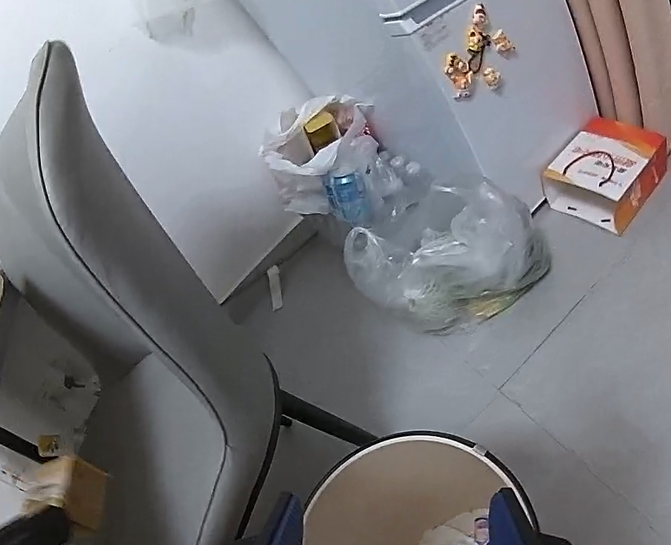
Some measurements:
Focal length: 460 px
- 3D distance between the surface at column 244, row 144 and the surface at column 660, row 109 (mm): 1050
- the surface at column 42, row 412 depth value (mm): 1131
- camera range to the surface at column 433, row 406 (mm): 850
